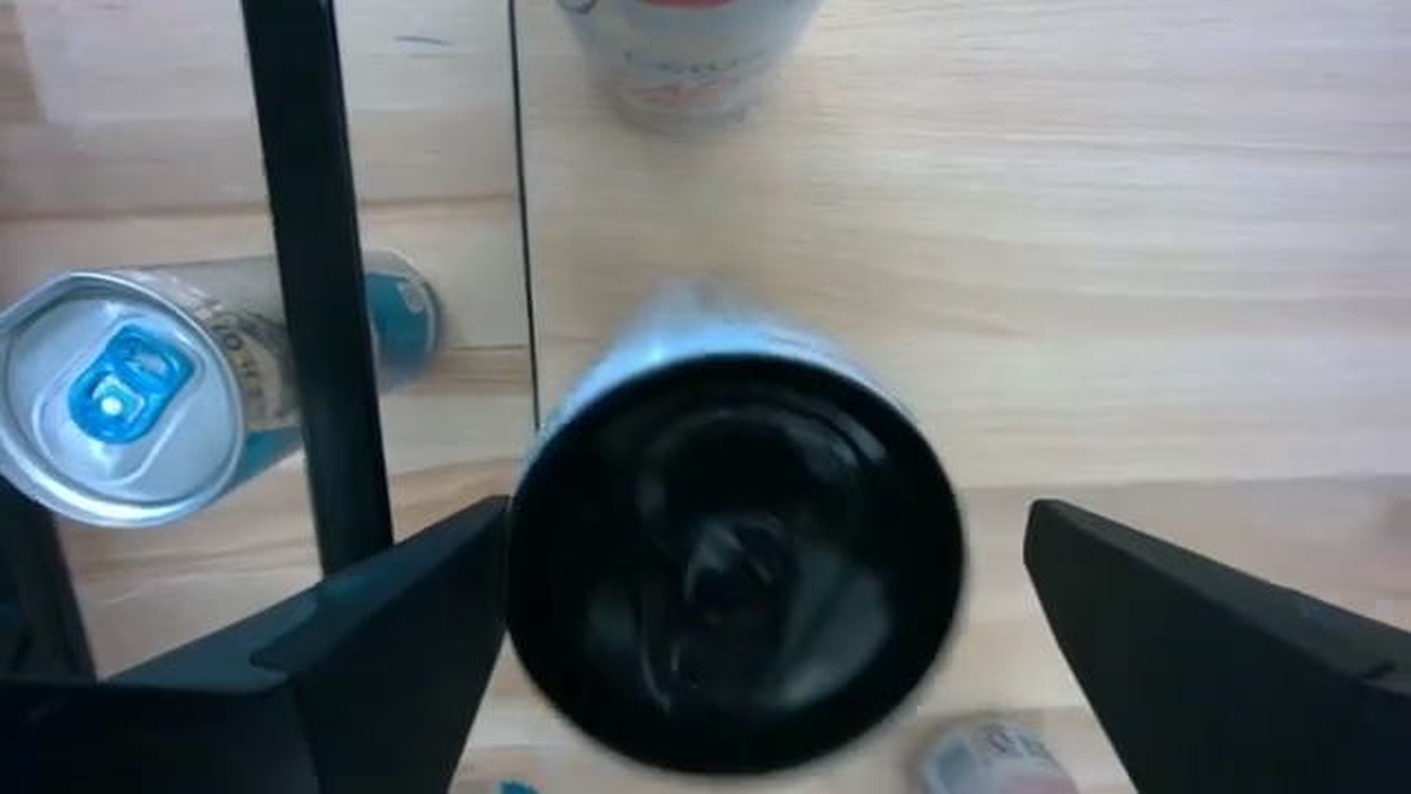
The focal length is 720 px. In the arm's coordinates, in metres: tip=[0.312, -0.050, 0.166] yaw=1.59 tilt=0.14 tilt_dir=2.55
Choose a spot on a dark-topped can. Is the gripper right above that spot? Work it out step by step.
Dark-topped can: at (739, 570)
Spot straight below the gripper: (777, 528)
Error right in the picture: about -0.007 m
Error up in the picture: about 0.000 m
Picture right, in the arm's axes = (cos(yaw), sin(yaw)) = (cos(1.59), sin(1.59)) = (-0.019, 1.000)
Picture up, in the arm's axes = (-sin(yaw), cos(yaw)) = (-1.000, -0.019)
Move = error right * picture right + error up * picture up = -0.007 * (-0.019, 1.000) + 0.000 * (-1.000, -0.019) = (0.000, -0.007) m
Goal = tip + move = (0.312, -0.050) + (0.000, -0.007) = (0.312, -0.057) m
Length of the move = sqrt(0.000^2 + (-0.007)^2) = 0.007 m
Lined up (within 0.02 m)? 0.007 < 0.02, so yes
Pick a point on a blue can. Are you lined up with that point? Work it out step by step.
Blue can: at (133, 398)
Spot straight below the gripper: (777, 528)
Error right in the picture: about -0.122 m
Error up in the picture: about 0.012 m
Picture right, in the arm's axes = (cos(yaw), sin(yaw)) = (cos(1.59), sin(1.59)) = (-0.019, 1.000)
Picture up, in the arm's axes = (-sin(yaw), cos(yaw)) = (-1.000, -0.019)
Move = error right * picture right + error up * picture up = -0.122 * (-0.019, 1.000) + 0.012 * (-1.000, -0.019) = (-0.010, -0.122) m
Goal = tip + move = (0.312, -0.050) + (-0.010, -0.122) = (0.302, -0.172) m
Length of the move = sqrt((-0.010)^2 + (-0.122)^2) = 0.122 m
Lined up (within 0.02 m)? 0.122 >= 0.02, so no
